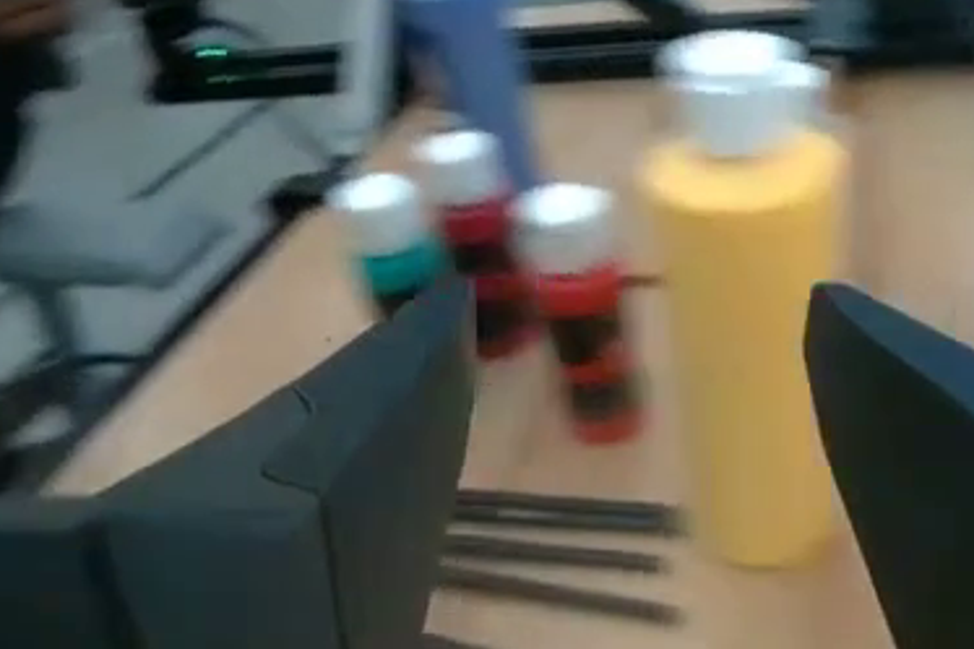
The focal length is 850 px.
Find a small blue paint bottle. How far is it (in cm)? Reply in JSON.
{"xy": [376, 201], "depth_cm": 31.0}
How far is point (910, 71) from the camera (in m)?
0.554
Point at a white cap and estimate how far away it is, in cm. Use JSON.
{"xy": [561, 212], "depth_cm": 28.0}
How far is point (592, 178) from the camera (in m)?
0.505
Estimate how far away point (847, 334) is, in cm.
9.3
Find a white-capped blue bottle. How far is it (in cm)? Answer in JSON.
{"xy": [462, 43], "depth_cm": 40.5}
